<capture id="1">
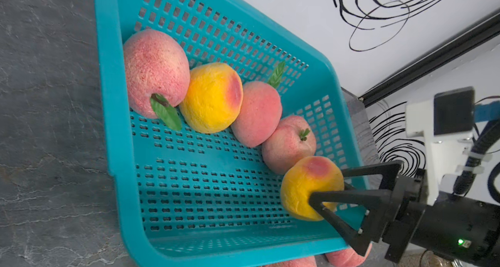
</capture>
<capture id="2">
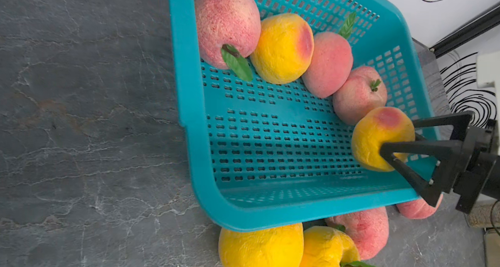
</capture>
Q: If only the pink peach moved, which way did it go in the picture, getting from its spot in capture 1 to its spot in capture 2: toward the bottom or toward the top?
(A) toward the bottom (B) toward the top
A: B
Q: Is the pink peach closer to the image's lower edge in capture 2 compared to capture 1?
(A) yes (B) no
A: B
